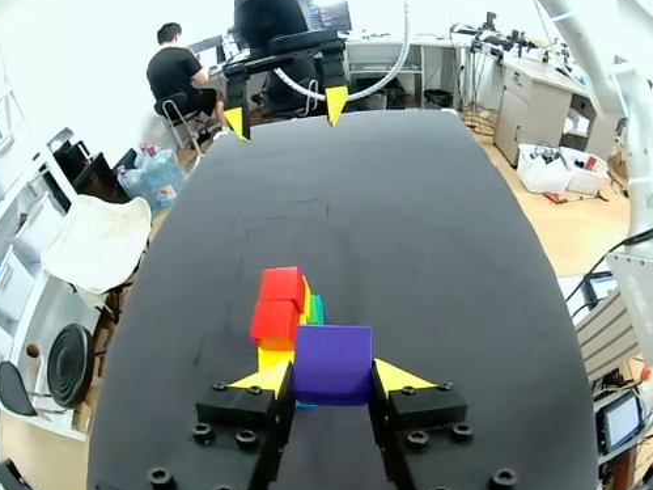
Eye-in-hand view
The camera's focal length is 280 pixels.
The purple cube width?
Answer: 31 mm.
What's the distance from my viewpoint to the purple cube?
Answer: 102 mm.
